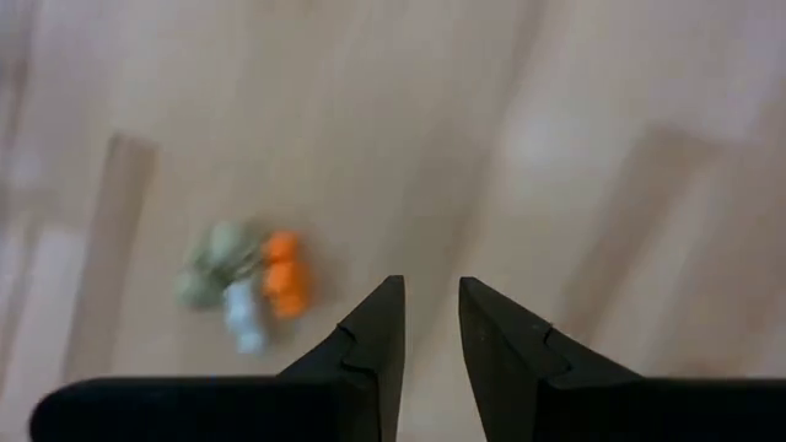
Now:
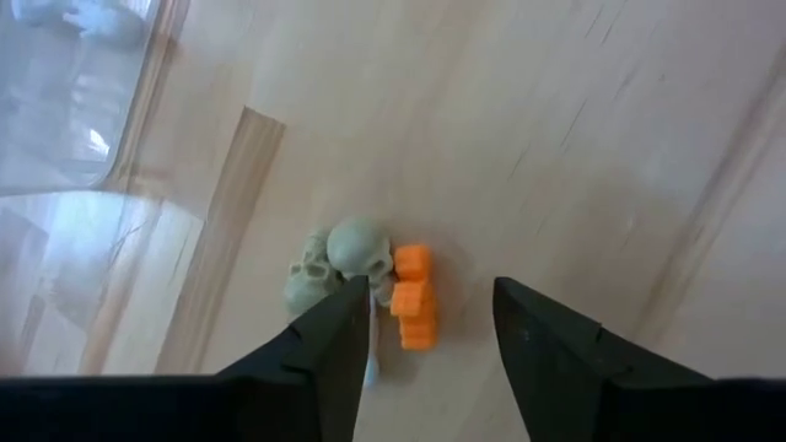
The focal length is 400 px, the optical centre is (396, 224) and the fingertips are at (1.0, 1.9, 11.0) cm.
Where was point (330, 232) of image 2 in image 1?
[211, 236]
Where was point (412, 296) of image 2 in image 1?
[279, 276]
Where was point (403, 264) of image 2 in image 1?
[272, 253]
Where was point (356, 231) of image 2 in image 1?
[231, 232]
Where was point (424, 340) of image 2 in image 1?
[294, 308]
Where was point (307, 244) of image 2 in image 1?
[192, 246]
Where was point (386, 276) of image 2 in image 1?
[257, 265]
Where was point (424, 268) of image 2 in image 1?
[290, 253]
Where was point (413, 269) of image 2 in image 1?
[280, 255]
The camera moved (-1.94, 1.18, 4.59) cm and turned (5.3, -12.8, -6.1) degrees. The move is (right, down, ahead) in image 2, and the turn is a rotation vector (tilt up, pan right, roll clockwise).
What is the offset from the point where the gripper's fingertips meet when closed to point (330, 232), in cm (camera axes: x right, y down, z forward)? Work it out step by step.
In image 1: (211, 236)
Lens distortion: small, but the shift is too small to rely on once the turn is undone
Depth ≈ 14.3 cm
Right of the camera = (x − centre x) × depth / focal length = (330 − 396) × 14.3 / 400 = -2.4 cm
Down from the camera = (y − centre y) × depth / focal length = (232 − 224) × 14.3 / 400 = 0.3 cm
From the fingertips = (right, down, depth) − fingertips = (-2.4, 0.3, 14.3) − (1.0, 1.9, 11.0) = (-3.4, -1.6, 3.3) cm
Between the fingers? no
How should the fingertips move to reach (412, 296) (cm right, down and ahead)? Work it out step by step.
In image 1: (279, 276)
Lens distortion: small
Corrected for the turn = (279, 276) rotated by (-5.3, 12.8, 6.1) degrees = (364, 304)
Shift in x = 364 − 412 = -48 px
Pixels from centre = 364 − 396 = -32 px
Depth = (focal length × move right − pixels from centre × move ahead) / shift = (400 × (-1.94) − (-32) × 4.59) / (-48) = (-776 − (-146.88)) / (-48) = -629.12 / (-48) = 13.1 cm
Right of the camera = (x − centre x) × depth / focal length = (412 − 396) × 13.1 / 400 = 0.5 cm
Down from the camera = (y − centre y) × depth / focal length = (296 − 224) × 13.1 / 400 = 2.4 cm
From the fingertips = (right, down, depth) − fingertips = (0.5, 2.4, 13.1) − (1.0, 1.9, 11.0) = (-0.5, 0.5, 2.1) cm
Between the fingers? no
